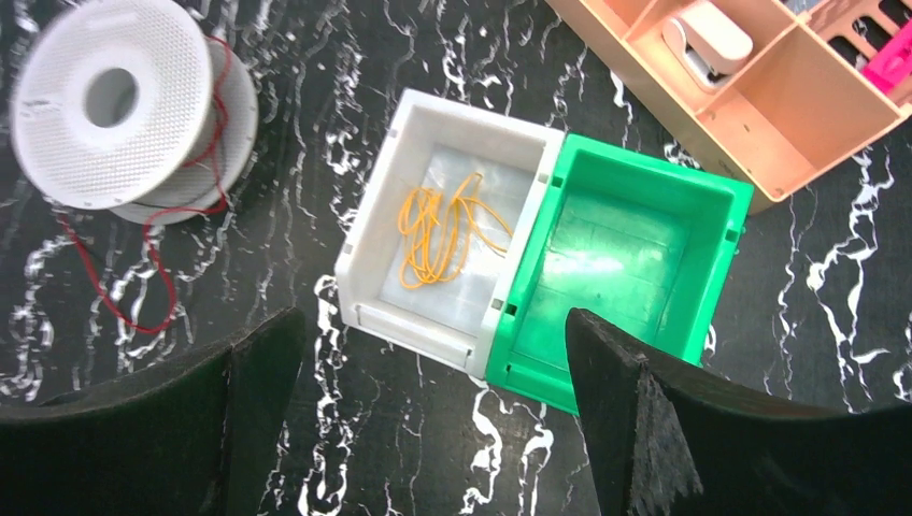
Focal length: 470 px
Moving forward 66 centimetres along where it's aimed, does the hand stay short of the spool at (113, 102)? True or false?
False.

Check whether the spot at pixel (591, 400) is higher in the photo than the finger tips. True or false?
False.

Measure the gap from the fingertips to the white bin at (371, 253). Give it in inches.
8.4 inches.

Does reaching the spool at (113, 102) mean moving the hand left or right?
Left.

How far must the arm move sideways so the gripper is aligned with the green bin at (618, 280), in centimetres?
13.7 centimetres to the right.

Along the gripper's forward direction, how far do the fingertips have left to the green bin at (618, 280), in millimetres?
141 millimetres.

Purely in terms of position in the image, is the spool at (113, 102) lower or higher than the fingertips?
Higher.

